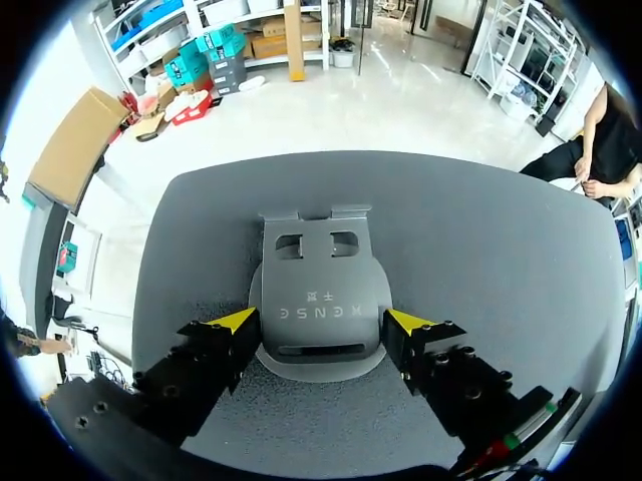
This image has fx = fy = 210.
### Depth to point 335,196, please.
About 5.6 inches.

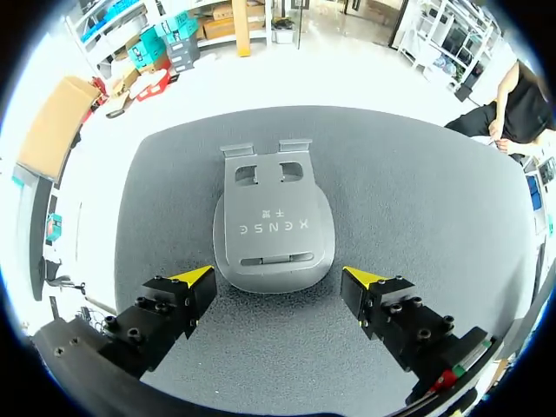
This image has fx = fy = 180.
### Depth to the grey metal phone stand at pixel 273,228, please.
About 4.1 inches.

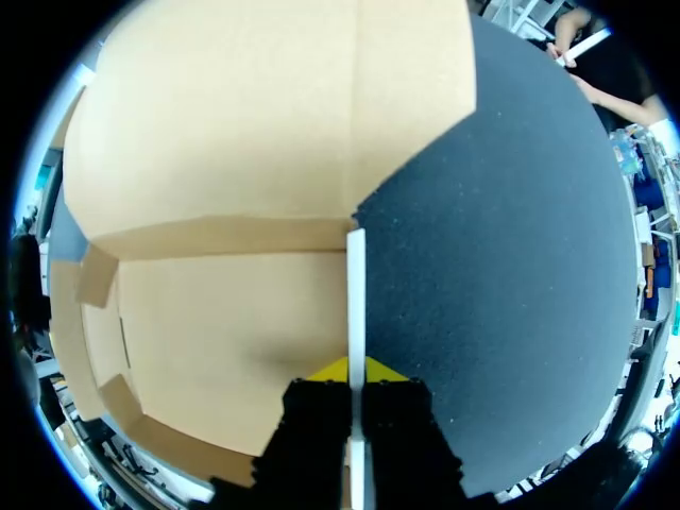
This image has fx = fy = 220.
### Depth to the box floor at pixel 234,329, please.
About 4.2 inches.

